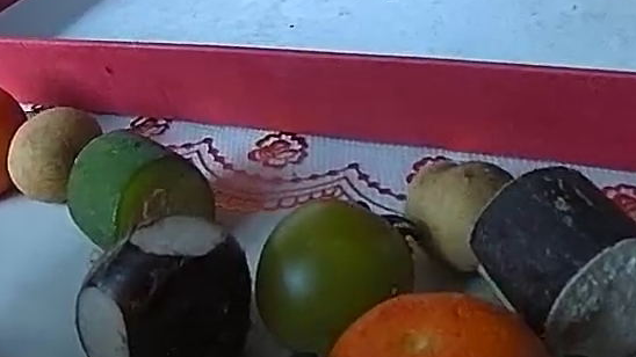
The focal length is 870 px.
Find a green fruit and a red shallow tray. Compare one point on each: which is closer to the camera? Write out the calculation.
Green fruit: at (332, 257), depth ≈ 17.8 cm
Red shallow tray: at (551, 6), depth ≈ 31.7 cm
Compare the depths: 17.8 < 31.7
Closer: green fruit
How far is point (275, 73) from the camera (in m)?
0.244
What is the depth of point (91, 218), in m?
0.210
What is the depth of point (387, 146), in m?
0.256
